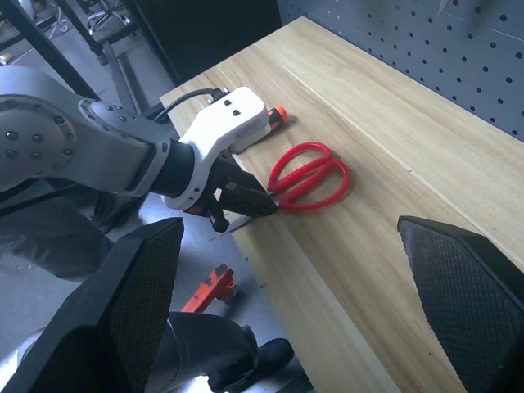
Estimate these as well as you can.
1. Does the scissors surpass 10 cm in width?
No
2. What's the depth of the scissors in this frame? Report lengths in centimeters.
Approximately 36.4 cm
